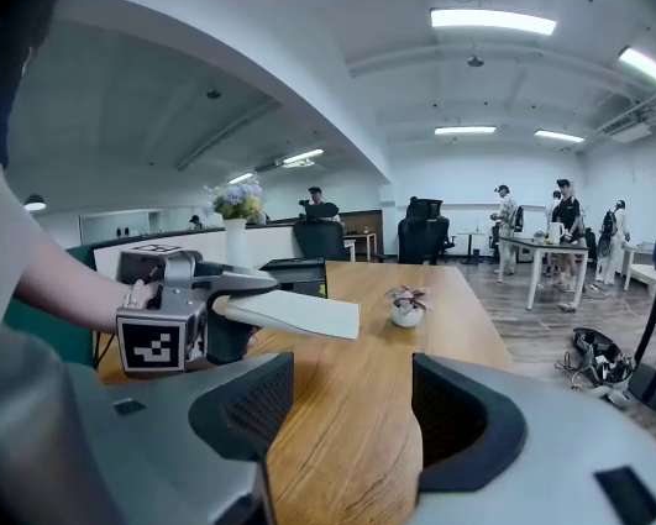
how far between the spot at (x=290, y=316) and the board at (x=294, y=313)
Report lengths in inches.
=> 0.3 inches.
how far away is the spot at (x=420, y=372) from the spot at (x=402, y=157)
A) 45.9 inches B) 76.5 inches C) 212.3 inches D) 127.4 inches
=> C)
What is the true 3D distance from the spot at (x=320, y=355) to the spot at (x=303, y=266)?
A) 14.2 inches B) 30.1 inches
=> A)
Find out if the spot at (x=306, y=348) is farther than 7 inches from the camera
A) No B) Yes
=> B)
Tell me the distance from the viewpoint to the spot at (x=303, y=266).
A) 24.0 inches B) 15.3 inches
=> A)
